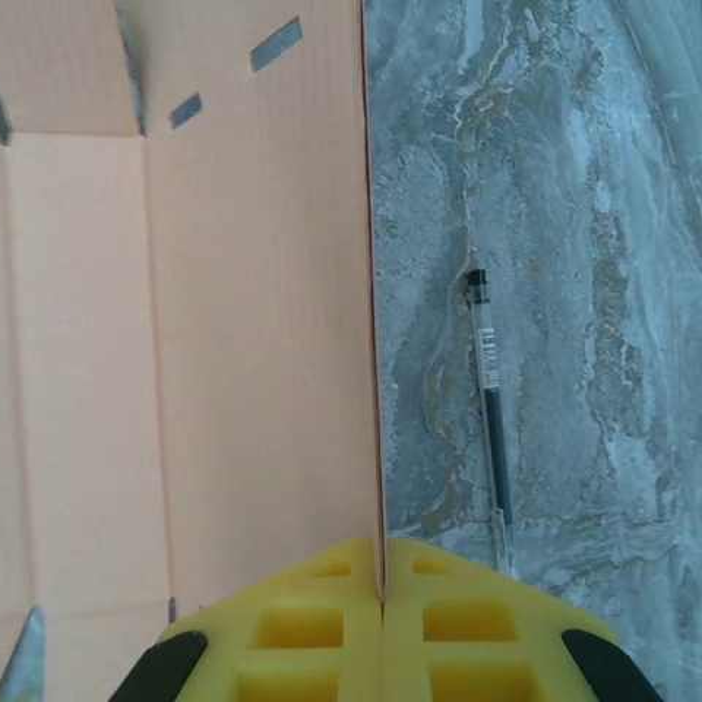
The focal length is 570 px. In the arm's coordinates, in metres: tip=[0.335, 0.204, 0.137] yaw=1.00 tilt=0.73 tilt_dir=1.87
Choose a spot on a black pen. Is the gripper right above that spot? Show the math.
Black pen: at (489, 395)
Where the gripper would land: (303, 530)
Offset right in the picture ~ 0.121 m
Offset up in the picture ~ 0.030 m
Picture right, in the arm's axes = (cos(yaw), sin(yaw)) = (cos(1.00), sin(1.00)) = (0.540, 0.841)
Picture up, in the arm's axes = (-sin(yaw), cos(yaw)) = (-0.841, 0.540)
Move = offset right * picture right + offset up * picture up = 0.121 * (0.540, 0.841) + 0.030 * (-0.841, 0.540) = (0.040, 0.118) m
Target = tip + move = (0.335, 0.204) + (0.040, 0.118) = (0.375, 0.322) m
Distance to move = sqrt(0.040**2 + 0.118**2) = 0.125 m
Lined up (within 0.02 m)? 0.125 >= 0.02, so no
